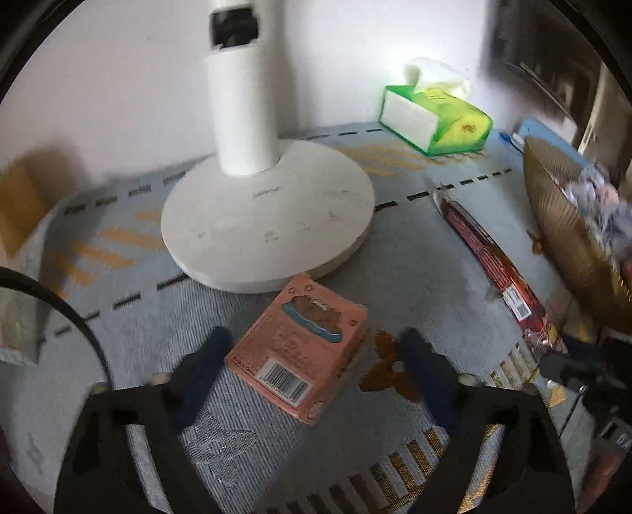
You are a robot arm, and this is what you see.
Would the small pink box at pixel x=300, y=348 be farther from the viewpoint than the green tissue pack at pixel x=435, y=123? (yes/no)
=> No
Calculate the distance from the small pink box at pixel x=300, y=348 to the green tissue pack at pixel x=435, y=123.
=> 0.241 m
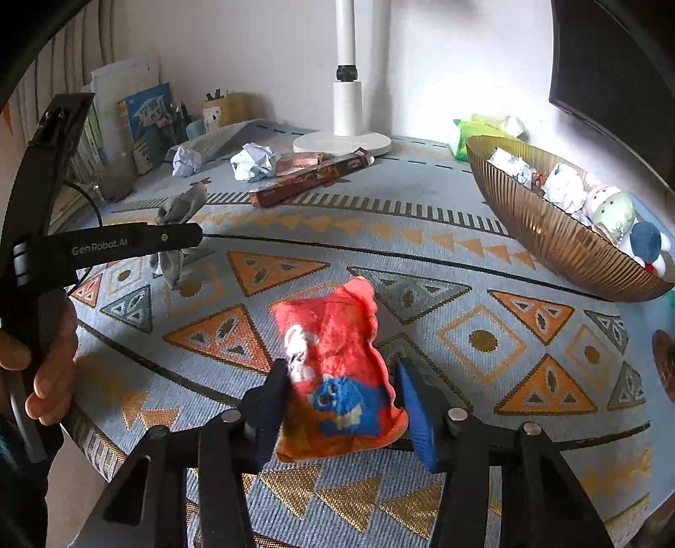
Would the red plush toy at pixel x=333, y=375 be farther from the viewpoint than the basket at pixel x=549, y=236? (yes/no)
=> No
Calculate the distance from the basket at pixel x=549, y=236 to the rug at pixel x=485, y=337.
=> 0.082 m
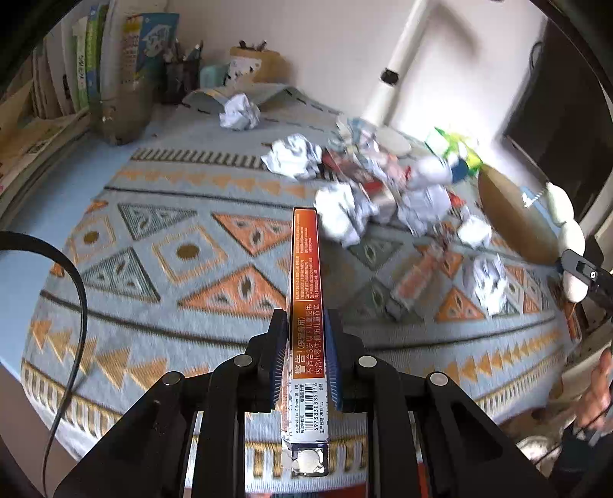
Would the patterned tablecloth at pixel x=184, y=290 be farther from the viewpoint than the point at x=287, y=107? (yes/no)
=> No
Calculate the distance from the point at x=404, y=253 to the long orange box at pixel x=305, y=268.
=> 0.123 m
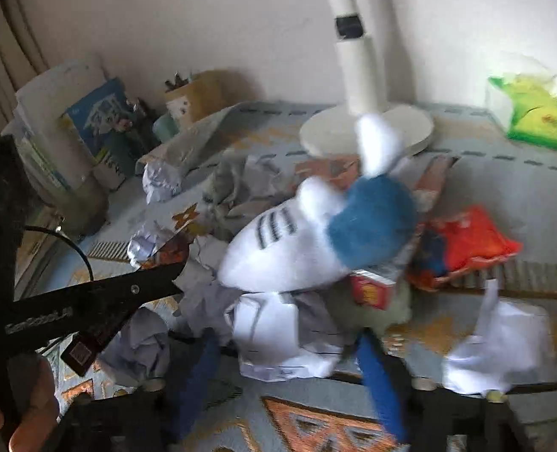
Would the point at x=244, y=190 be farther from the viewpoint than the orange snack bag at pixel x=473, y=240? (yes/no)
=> Yes
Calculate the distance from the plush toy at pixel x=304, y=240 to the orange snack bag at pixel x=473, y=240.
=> 0.107 m
